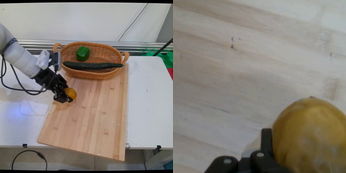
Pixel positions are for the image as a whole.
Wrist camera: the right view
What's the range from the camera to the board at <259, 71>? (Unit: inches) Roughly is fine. 10 in
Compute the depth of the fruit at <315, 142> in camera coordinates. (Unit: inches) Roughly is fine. 6 in
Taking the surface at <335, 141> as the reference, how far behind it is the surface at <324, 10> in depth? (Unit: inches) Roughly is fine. 6 in
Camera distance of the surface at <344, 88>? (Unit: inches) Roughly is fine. 10 in
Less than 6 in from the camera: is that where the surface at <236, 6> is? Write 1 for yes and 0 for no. 0
